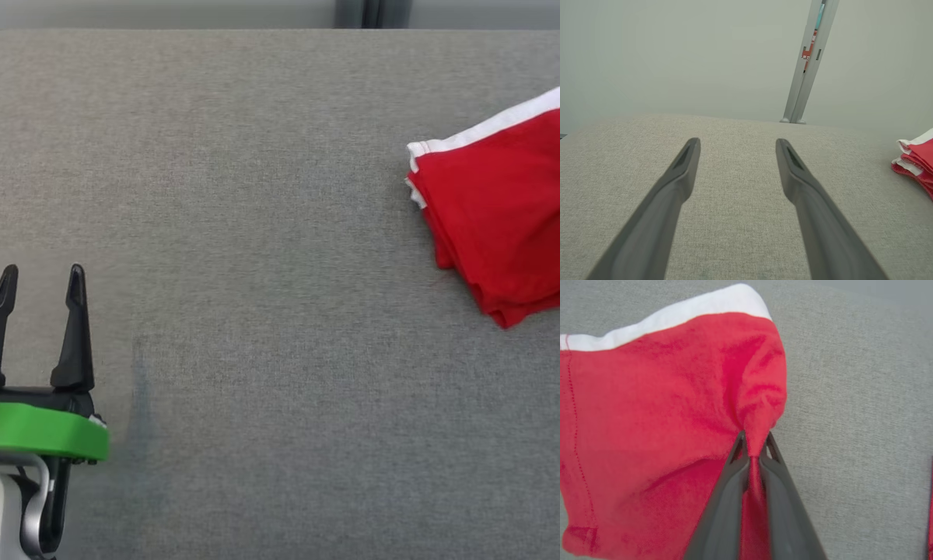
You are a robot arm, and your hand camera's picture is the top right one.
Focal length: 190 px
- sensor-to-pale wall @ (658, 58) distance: 0.605 m
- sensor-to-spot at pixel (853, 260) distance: 0.054 m
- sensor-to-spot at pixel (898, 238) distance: 0.217 m
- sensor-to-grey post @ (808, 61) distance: 0.647 m
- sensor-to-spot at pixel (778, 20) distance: 0.570 m
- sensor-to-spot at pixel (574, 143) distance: 0.292 m
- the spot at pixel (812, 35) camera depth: 0.601 m
